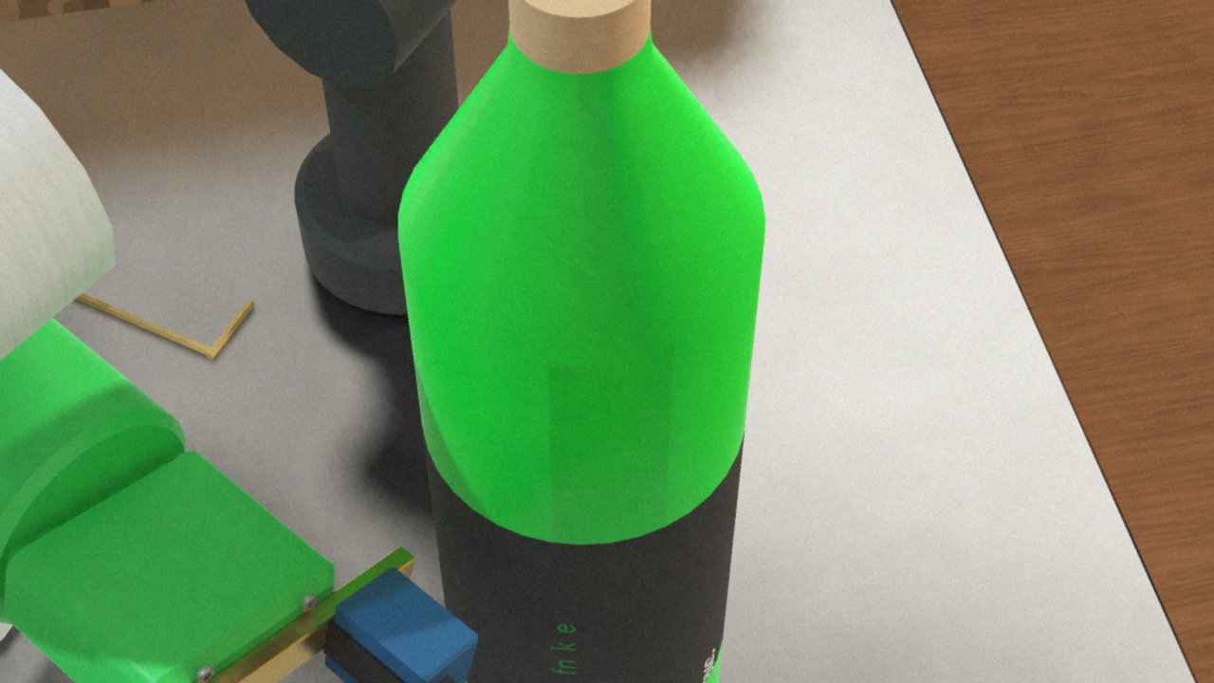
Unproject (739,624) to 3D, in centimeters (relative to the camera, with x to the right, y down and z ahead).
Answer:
(4.5, 9.7, 65.6)

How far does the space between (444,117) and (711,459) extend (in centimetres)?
24.2

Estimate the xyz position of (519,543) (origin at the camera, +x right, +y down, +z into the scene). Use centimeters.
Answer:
(-2.3, 5.2, 50.0)

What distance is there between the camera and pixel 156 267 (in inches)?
29.59

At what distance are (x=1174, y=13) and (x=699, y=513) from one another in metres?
1.86

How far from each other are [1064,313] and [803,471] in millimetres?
1309

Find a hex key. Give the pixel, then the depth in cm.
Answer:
(169, 333), 72.8 cm

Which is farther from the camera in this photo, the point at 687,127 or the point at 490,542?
the point at 490,542

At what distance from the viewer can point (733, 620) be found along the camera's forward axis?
65.7cm

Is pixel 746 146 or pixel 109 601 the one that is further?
pixel 746 146

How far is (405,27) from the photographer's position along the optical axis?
617mm

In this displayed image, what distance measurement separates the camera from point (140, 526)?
1.557ft

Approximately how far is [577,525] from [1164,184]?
168.6 cm

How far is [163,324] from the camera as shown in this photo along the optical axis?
2.409 feet

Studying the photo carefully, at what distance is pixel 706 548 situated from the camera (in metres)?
0.53

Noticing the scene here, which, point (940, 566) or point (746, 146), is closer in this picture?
point (940, 566)

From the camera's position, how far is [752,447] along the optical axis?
0.70 metres

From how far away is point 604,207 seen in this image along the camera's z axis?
41.8 centimetres
